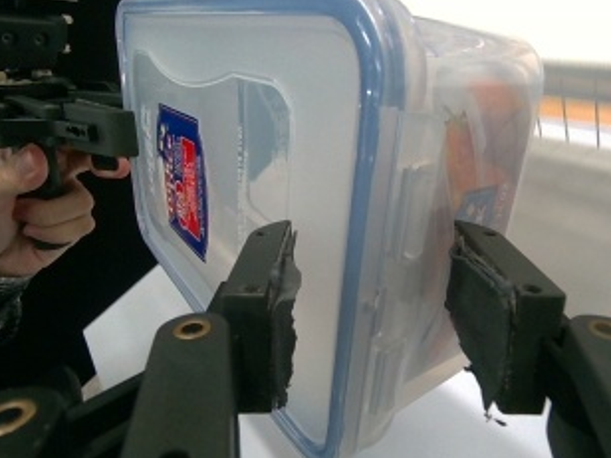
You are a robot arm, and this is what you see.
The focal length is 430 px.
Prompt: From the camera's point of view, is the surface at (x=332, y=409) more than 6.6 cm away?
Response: yes

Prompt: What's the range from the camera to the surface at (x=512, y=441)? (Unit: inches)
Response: 9.8 in.

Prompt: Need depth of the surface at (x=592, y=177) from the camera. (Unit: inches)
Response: 12.6 in from the camera.

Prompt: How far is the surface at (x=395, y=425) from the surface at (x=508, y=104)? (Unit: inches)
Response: Around 9.7 in, point to point.

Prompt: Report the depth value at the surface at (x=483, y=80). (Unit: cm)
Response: That's 9.8 cm.

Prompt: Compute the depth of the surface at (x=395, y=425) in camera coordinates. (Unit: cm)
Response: Looks like 29.0 cm.

